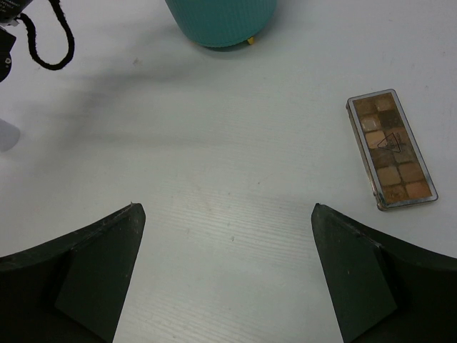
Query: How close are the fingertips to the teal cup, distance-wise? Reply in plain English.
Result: Close to 27.5 centimetres.
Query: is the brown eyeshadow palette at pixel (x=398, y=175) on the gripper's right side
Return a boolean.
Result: True
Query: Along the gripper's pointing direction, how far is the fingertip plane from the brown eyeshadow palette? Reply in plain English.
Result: The brown eyeshadow palette is 9.9 centimetres ahead.
